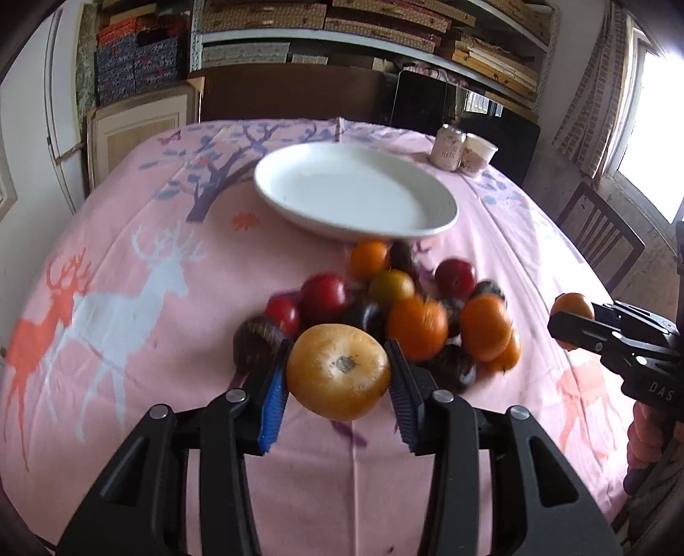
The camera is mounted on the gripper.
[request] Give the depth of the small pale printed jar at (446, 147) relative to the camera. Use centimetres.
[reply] 44.8 centimetres
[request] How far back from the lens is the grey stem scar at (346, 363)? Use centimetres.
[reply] 9.8 centimetres
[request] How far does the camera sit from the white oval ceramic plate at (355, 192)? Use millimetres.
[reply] 334 millimetres
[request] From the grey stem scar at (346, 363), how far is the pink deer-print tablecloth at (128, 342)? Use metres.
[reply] 0.179 metres
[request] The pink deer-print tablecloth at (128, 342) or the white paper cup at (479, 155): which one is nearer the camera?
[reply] the pink deer-print tablecloth
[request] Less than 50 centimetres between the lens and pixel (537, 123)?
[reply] no
